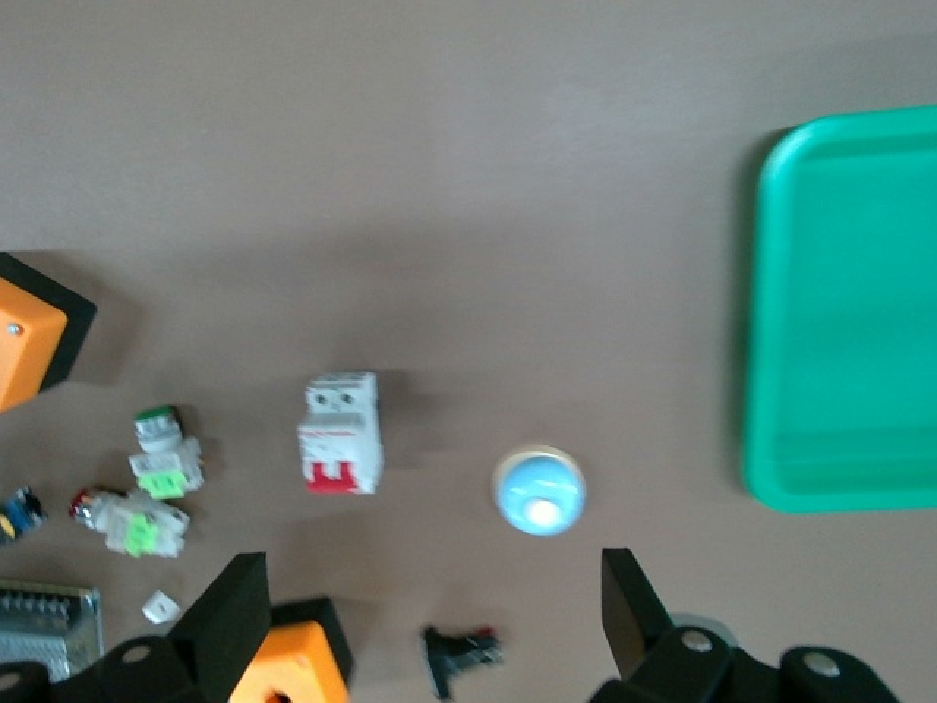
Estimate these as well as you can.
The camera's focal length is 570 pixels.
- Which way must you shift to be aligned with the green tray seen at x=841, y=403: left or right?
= right
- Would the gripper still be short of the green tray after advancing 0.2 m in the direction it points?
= Yes
